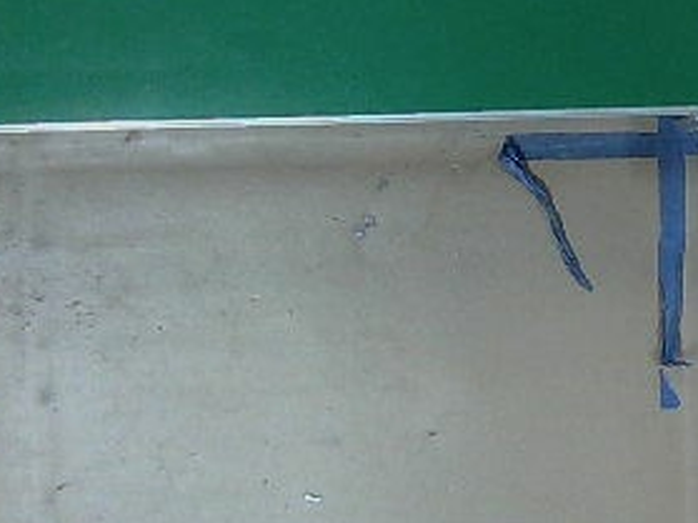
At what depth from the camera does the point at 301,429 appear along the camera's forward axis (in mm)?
465

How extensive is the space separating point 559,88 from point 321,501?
195 mm

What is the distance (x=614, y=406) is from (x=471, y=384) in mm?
56

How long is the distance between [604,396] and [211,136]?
18.3cm

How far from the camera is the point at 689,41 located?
14.22 inches

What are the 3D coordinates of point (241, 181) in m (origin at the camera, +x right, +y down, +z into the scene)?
(-0.041, -0.031, 0.464)

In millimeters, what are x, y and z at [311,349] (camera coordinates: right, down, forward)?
(-14, 34, 463)

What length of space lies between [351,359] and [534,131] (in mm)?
114

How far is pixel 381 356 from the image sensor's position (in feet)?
1.502

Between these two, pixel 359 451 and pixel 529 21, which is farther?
pixel 359 451

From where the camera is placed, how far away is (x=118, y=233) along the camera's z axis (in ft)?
1.554

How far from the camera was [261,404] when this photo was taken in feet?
1.535

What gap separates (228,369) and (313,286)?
0.154ft

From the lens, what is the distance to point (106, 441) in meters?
0.480

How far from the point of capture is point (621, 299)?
43.9cm

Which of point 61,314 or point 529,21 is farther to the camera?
point 61,314

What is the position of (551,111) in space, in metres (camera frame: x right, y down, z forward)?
(0.065, -0.049, 0.371)

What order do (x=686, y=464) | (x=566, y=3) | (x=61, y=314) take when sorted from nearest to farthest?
1. (x=566, y=3)
2. (x=686, y=464)
3. (x=61, y=314)

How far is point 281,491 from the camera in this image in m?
0.468

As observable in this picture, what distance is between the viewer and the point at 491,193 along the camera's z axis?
0.446 meters

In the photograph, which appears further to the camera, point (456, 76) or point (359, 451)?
point (359, 451)

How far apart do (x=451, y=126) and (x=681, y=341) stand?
4.79 inches

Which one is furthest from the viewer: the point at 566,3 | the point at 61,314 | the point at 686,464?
the point at 61,314
